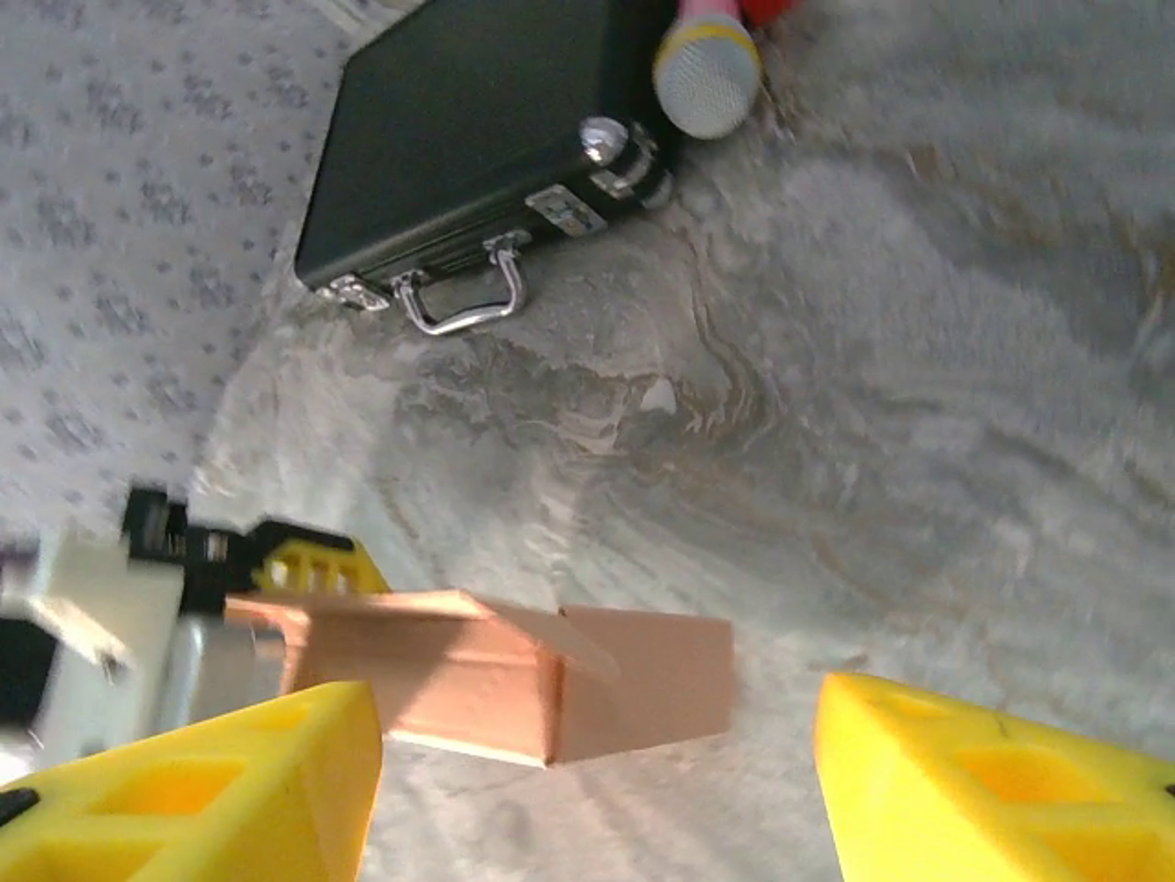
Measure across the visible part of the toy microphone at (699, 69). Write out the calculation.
Actual span: about 5.1 cm
Endpoints: (654, 69), (760, 69)
Span in the image = 760 - 654 = 106 px
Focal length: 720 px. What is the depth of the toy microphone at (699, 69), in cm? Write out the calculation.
Distance = focal length * actual span / span in the image = 720 * 5.1 / 106 = 34.6 cm
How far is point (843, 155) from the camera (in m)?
0.33
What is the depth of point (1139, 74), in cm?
25.5
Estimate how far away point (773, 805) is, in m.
0.26
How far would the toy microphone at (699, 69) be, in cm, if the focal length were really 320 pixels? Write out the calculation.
Distance = focal length * actual span / span in the image = 320 * 5.1 / 106 = 15.4 cm
